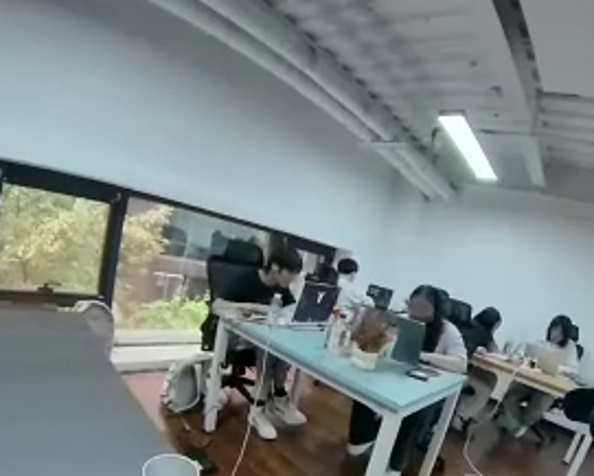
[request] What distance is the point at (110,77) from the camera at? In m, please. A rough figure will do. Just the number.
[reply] 2.1
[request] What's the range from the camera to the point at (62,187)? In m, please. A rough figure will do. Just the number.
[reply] 2.1
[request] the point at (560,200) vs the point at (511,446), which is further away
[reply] point at (560,200)
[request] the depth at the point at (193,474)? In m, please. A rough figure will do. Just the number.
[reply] 0.4
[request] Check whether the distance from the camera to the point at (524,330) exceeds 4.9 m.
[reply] No
